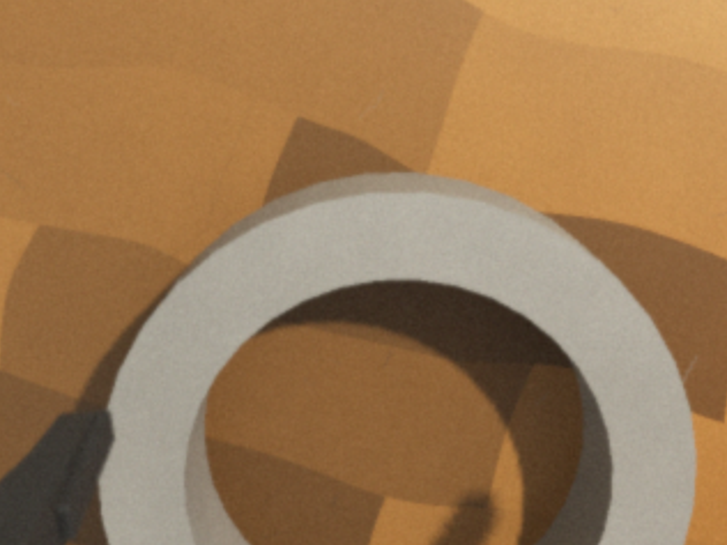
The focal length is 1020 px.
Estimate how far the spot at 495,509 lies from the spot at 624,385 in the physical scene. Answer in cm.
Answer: 5 cm
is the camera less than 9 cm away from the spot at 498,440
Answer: No.
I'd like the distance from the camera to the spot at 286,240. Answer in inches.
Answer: I'd say 7 in.
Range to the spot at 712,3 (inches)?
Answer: Roughly 7 in from the viewpoint.
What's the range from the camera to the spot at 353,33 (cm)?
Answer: Roughly 19 cm from the viewpoint.
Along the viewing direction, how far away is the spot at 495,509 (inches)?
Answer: It's 8 in away.
